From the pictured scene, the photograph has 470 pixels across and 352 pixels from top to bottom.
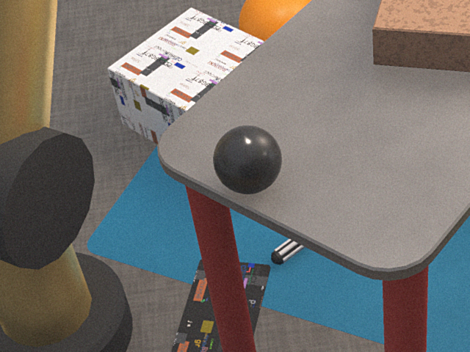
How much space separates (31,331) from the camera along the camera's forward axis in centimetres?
65.0

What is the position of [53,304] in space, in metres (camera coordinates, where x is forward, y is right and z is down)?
(0.640, -0.116, 0.083)

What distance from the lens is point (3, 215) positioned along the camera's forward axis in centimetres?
54.2

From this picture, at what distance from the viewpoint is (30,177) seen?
553mm

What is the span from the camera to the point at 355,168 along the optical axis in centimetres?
45.5

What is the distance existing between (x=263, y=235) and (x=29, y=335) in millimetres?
194

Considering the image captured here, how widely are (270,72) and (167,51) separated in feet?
1.066

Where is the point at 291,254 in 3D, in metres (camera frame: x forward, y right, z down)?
(0.727, 0.041, 0.057)

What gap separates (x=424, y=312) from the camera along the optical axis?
0.454 meters

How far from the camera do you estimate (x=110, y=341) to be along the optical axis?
26.14 inches

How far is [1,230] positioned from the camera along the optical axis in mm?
546

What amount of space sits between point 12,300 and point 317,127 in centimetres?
25.5

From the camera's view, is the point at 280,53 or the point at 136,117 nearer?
the point at 280,53

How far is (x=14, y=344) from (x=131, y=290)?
0.101m

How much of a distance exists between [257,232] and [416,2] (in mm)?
298

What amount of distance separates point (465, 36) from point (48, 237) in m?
0.265

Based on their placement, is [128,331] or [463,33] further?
[128,331]

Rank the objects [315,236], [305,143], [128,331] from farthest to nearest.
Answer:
[128,331] → [305,143] → [315,236]

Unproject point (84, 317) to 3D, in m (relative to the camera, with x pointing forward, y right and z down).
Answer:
(0.672, -0.101, 0.096)

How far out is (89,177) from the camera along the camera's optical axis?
60.4cm

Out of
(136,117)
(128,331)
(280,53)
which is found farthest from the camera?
(136,117)

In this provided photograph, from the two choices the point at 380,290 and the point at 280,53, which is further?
the point at 380,290

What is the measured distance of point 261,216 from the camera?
44.3 cm
